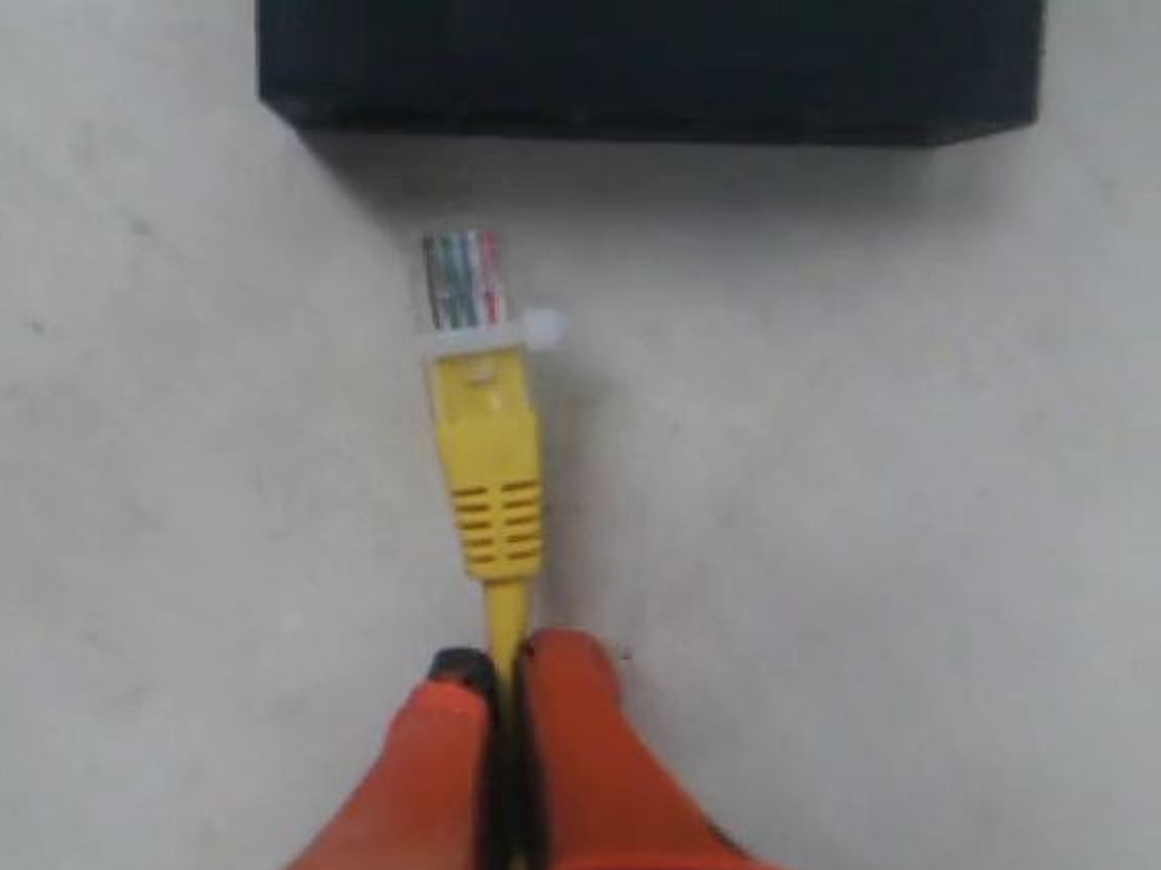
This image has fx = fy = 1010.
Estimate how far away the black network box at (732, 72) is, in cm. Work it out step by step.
True span ≈ 8.0 cm
Endpoints: (260, 72), (1038, 72)
Span in the image = 1038 − 260 = 778 px
Distance = focal length × true span ÷ span in the image = 1010 × 8.0 ÷ 778 = 10.4 cm
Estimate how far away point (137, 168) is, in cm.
12.6
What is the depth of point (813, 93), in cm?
10.6
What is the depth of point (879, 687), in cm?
14.1
